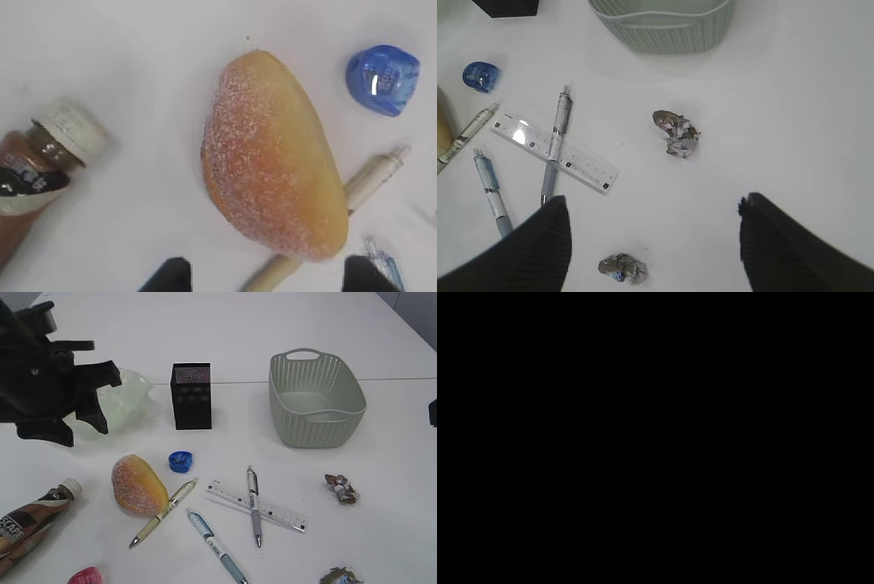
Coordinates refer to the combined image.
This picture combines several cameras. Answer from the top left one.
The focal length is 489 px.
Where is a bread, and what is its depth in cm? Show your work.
Pixel: (274, 154)
Edges: (230, 63), (300, 257)
Span in pixels = √((300 - 230)² + (257 - 63)²) = 206 px
True span ≈ 10.0 cm
Depth = focal length × true span / span in pixels = 489 × 10.0 / 206 = 23.7 cm
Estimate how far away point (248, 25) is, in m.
0.277
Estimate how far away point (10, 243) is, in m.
0.218
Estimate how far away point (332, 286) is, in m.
0.295
